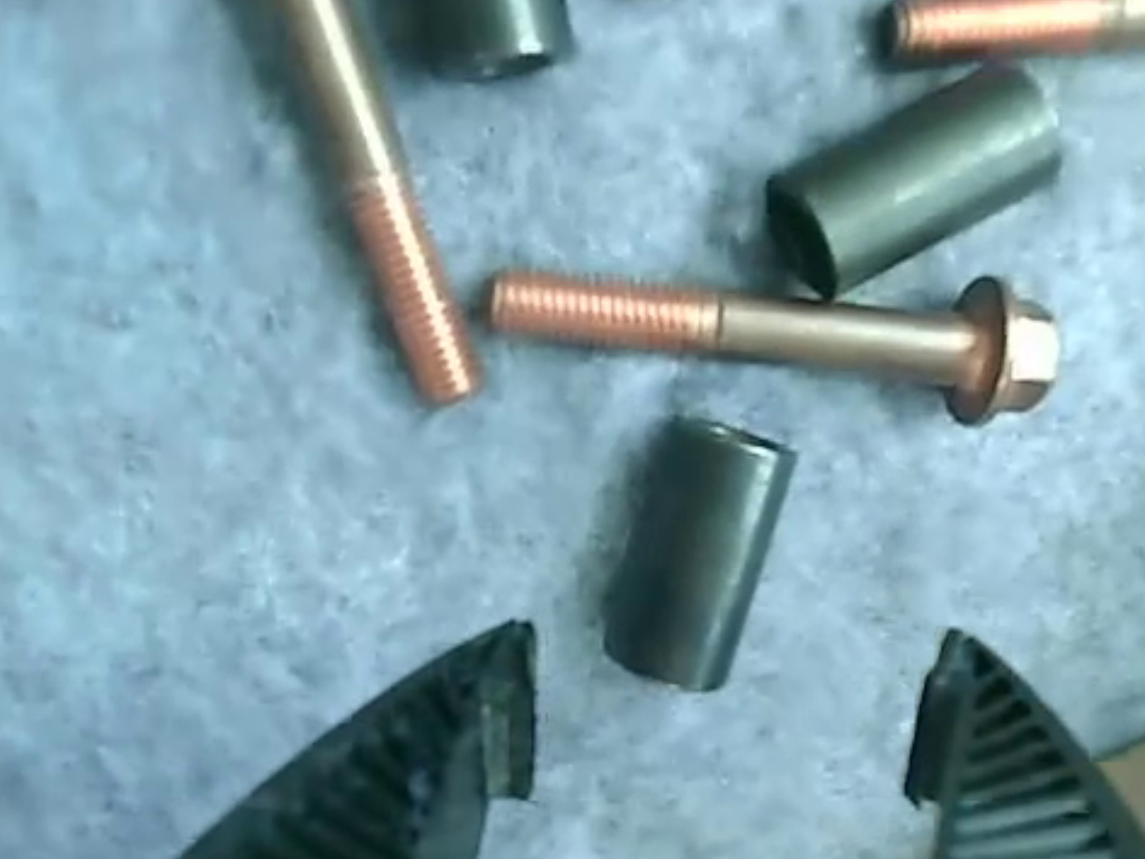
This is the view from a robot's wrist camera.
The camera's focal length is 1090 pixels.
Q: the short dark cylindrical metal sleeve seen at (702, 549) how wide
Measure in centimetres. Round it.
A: 2 cm
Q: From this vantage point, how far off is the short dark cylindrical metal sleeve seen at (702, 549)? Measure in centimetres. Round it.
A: 14 cm
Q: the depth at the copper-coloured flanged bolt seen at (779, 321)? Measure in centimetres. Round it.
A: 14 cm
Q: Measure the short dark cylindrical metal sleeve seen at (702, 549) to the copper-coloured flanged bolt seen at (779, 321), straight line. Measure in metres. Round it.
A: 0.03 m
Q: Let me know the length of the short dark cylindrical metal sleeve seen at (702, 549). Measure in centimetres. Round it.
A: 3 cm
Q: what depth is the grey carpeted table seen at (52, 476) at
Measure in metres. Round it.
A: 0.14 m
